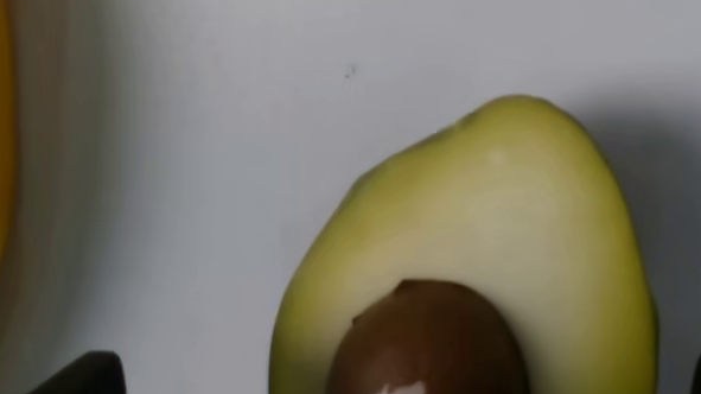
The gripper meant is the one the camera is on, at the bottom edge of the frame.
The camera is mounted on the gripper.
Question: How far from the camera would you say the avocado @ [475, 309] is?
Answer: 4.1 in

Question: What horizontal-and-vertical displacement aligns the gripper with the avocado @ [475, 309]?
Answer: 0.4 in to the right; 0.7 in up

